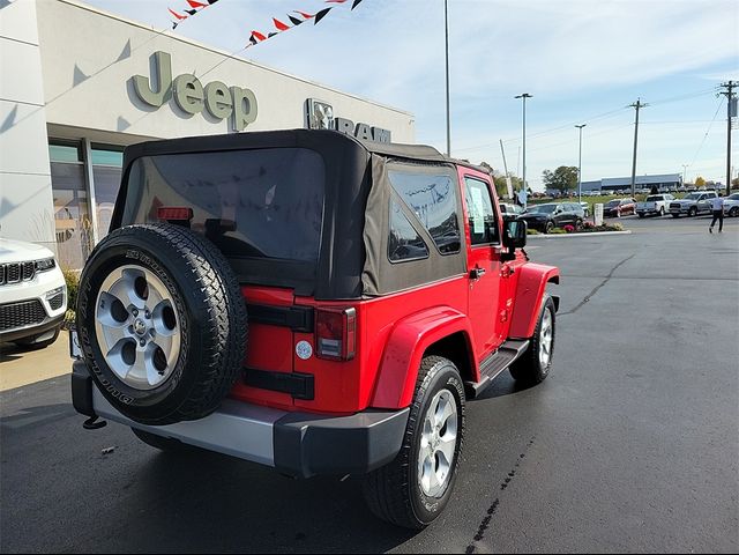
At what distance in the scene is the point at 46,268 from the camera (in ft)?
20.0

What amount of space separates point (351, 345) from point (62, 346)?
5.66m

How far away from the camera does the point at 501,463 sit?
347 cm

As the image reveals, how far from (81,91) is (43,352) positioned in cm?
635

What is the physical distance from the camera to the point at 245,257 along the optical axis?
2688 mm

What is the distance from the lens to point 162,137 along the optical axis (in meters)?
12.1

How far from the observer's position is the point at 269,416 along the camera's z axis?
2482mm

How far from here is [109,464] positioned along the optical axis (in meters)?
3.50

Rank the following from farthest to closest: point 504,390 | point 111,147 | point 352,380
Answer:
point 111,147, point 504,390, point 352,380

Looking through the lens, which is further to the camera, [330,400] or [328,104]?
[328,104]

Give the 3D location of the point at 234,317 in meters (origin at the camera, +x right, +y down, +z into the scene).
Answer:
(-0.61, 0.18, 2.44)

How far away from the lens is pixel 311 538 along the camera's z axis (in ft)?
8.80

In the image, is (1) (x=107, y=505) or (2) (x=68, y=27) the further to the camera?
(2) (x=68, y=27)

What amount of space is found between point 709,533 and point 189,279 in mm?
2761

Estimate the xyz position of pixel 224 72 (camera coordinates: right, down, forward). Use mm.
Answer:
(-3629, -5133, 13555)

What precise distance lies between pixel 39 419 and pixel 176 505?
2031mm

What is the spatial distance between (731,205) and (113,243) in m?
46.4

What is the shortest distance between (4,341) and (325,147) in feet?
15.7

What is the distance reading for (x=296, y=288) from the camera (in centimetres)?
252

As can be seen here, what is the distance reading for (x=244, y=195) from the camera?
2740 millimetres

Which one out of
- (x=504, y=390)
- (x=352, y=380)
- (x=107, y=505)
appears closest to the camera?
(x=352, y=380)

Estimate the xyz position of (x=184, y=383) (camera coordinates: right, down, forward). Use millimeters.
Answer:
(-799, 455, 2332)

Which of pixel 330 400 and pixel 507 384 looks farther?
pixel 507 384
